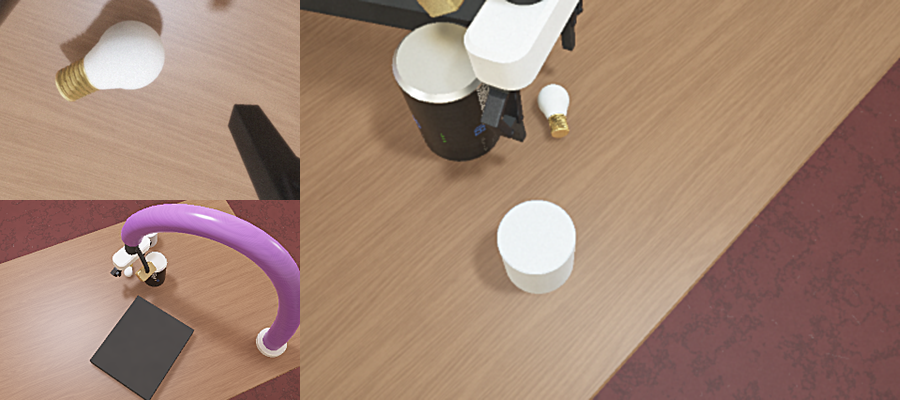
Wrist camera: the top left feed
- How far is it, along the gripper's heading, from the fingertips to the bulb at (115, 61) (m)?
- Moving straight along its axis, the tool tip reaches the level of the bulb at (115, 61) after 0.022 m.
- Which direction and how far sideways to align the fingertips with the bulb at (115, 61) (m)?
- Seen from the wrist camera, the bulb at (115, 61) is offset from the fingertips by 0.008 m to the right.
